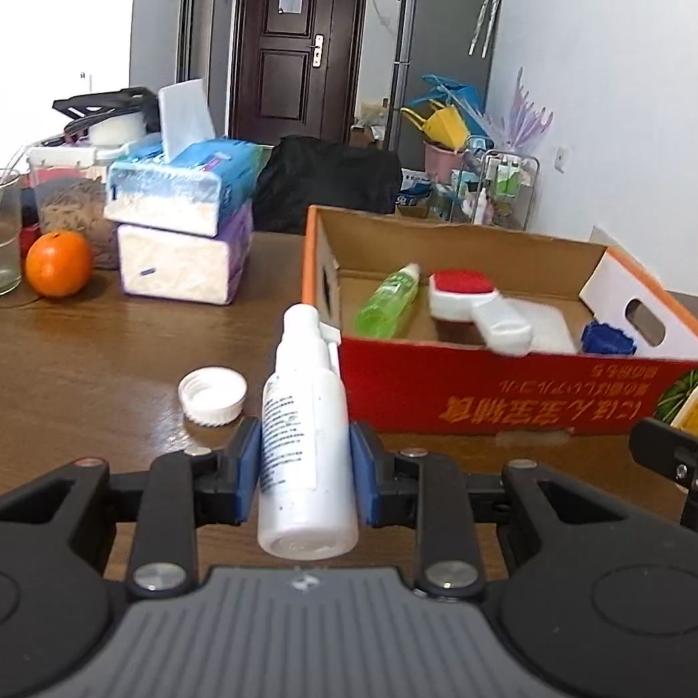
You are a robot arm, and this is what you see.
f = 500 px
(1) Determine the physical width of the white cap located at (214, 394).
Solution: ~4.2 centimetres.
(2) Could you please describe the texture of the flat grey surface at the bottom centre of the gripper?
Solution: It is ridged, with a row of parallel lines running along it.
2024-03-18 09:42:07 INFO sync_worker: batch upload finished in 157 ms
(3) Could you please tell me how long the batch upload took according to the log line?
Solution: The batch upload took 157 ms.
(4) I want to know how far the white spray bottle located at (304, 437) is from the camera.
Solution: ~13.3 centimetres.
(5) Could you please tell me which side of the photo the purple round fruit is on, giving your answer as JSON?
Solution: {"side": "left", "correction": "The round fruit is orange, not purple."}
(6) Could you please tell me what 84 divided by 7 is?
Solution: 84 divided by 7 is 12.
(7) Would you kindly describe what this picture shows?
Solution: A robotic gripper holds a white bottle above a brown table, with an open box of assorted items, tissue packs and an orange fruit nearby and a dark door in the background.
